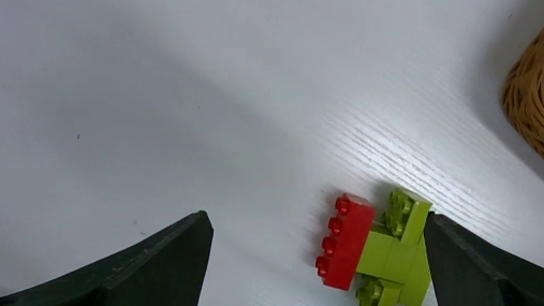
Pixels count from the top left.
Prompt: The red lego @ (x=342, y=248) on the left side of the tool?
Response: No

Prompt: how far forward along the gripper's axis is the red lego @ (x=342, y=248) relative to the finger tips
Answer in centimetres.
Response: 6.6 centimetres

